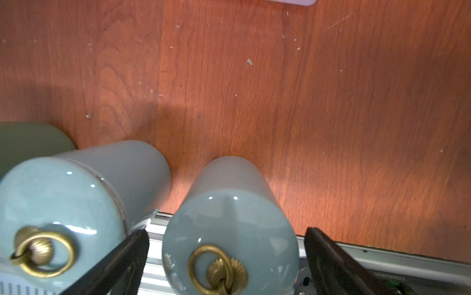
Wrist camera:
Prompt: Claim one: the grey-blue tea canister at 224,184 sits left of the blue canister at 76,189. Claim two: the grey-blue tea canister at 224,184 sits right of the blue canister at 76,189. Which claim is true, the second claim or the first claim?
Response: the second claim

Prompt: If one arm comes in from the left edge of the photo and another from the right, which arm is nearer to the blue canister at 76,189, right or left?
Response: left

